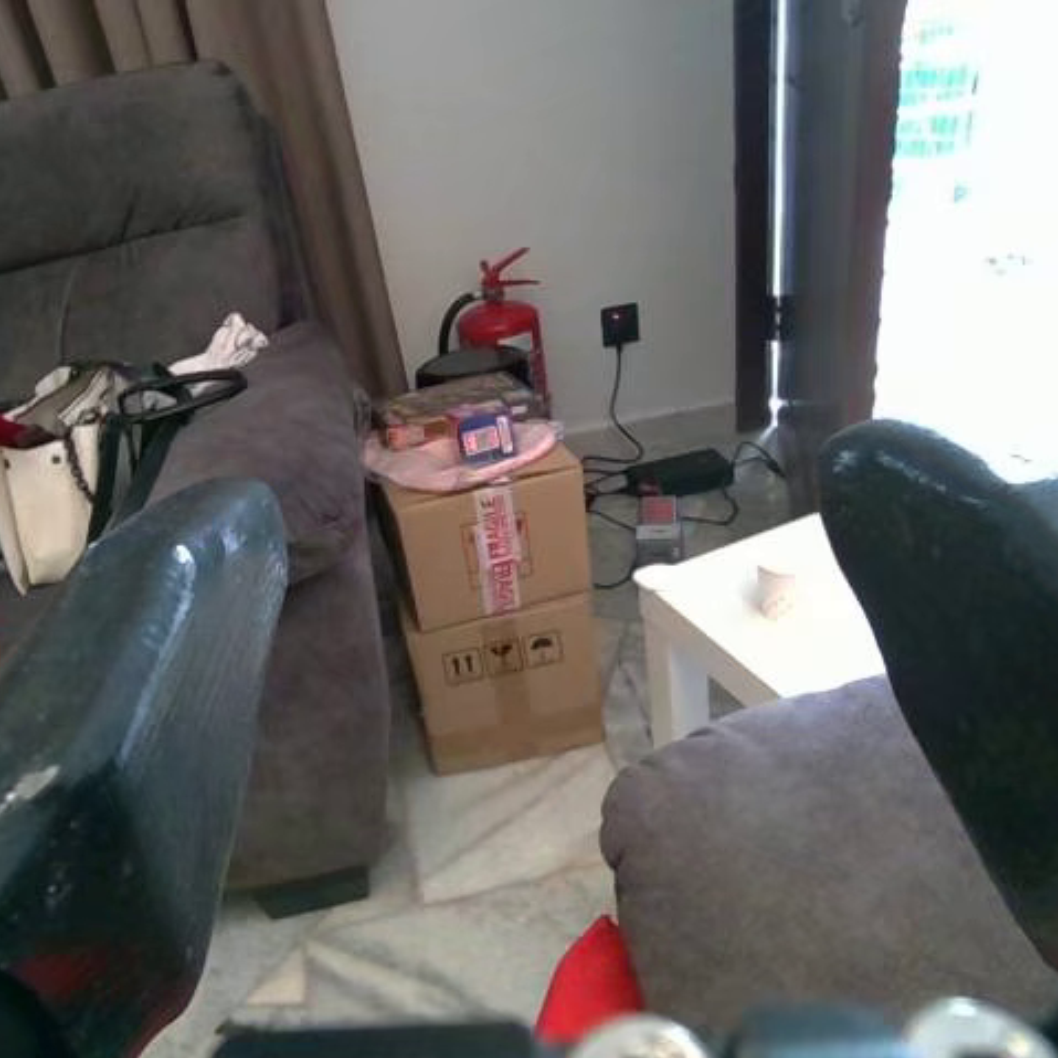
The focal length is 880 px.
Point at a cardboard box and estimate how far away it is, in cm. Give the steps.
Pixel: (511, 690)
Edges: (421, 691), (597, 671)
Apparent size = √((597 - 421)² + (691 - 671)²) = 177 px
True size ≈ 23.4 cm
Distance from the camera = focal length · true size / apparent size = 880 · 23.4 / 177 = 116.3 cm
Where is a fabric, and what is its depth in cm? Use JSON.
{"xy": [791, 855], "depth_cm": 36.9}
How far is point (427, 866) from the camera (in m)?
1.084
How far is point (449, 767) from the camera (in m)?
1.194
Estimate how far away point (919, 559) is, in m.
0.082
